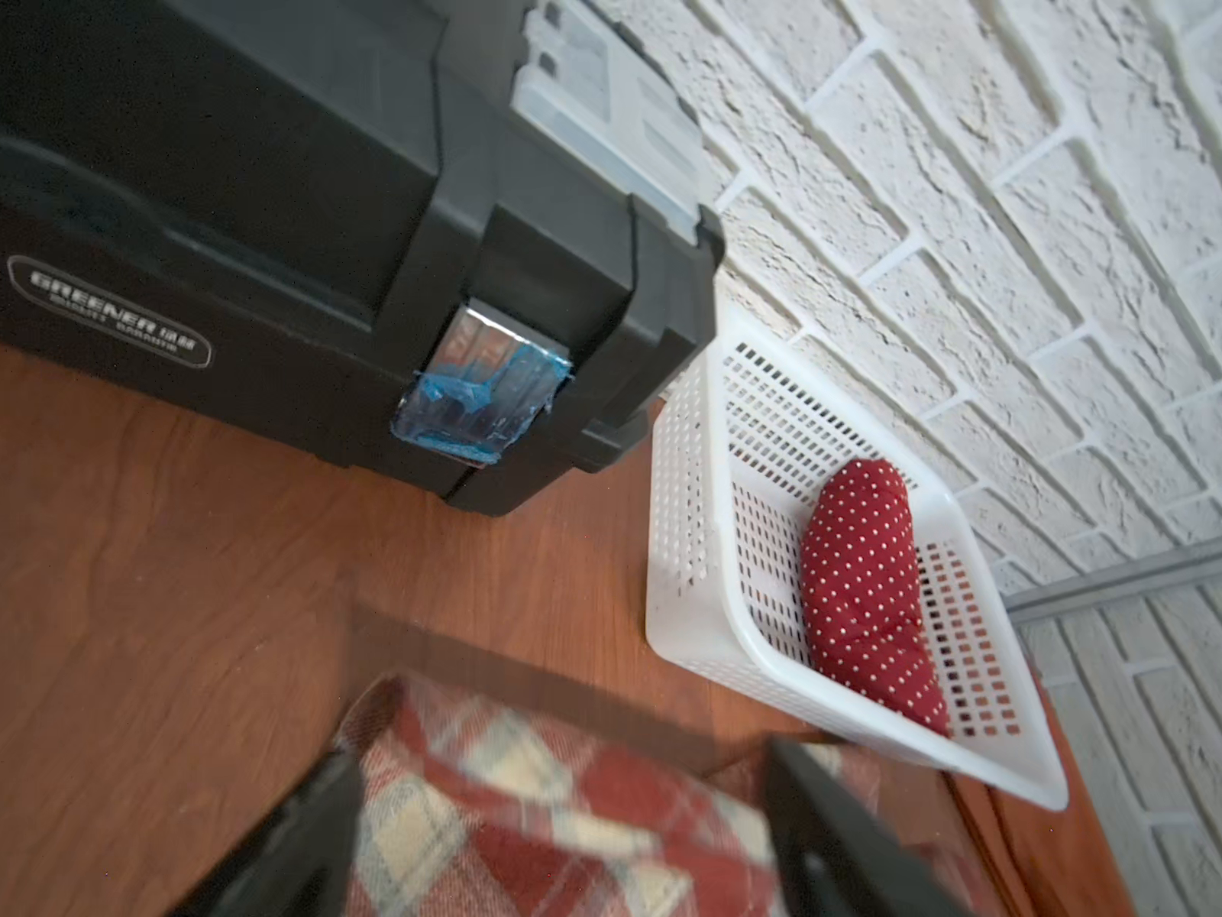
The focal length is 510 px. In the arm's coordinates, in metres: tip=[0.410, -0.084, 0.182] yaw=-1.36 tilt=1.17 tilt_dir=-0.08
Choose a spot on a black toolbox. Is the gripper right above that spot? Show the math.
Black toolbox: pixel (240, 236)
Going straight down, the gripper lands at: (336, 809)
Offset right in the picture ~ -0.091 m
Offset up in the picture ~ 0.128 m
Picture right, in the arm's axes = (cos(yaw), sin(yaw)) = (cos(-1.36), sin(-1.36)) = (0.209, -0.978)
Picture up, in the arm's axes = (-sin(yaw), cos(yaw)) = (0.978, 0.209)
Move = offset right * picture right + offset up * picture up = -0.091 * (0.209, -0.978) + 0.128 * (0.978, 0.209) = (0.106, 0.116) m
New position = tip + move = (0.410, -0.084) + (0.106, 0.116) = (0.516, 0.032) m
Distance to move = sqrt(0.106**2 + 0.116**2) = 0.157 m
Lined up (within 0.02 m)? 0.157 >= 0.02, so no
